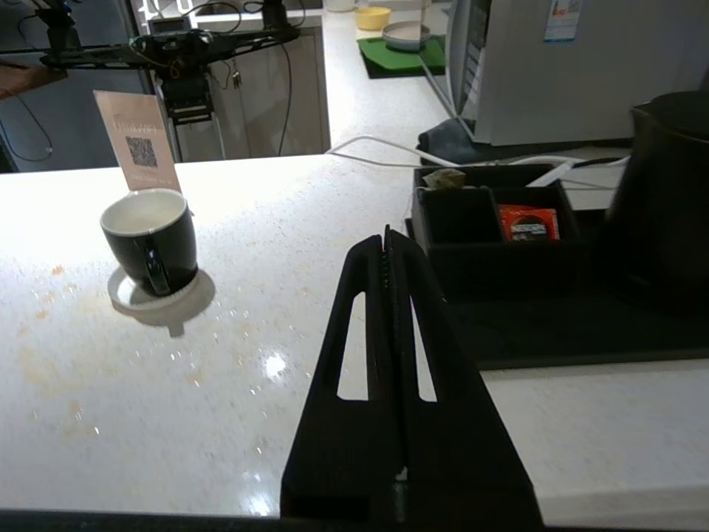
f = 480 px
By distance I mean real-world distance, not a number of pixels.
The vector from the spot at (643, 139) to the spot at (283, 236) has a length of 411 millimetres.
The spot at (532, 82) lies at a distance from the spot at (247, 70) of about 1236 millimetres.
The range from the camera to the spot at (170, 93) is 1430 millimetres.
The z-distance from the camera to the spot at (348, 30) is 1420 millimetres.
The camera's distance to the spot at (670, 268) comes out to 454 millimetres.
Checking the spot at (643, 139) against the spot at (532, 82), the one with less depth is the spot at (643, 139).
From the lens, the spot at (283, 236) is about 616 millimetres away.
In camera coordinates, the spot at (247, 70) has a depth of 1660 millimetres.
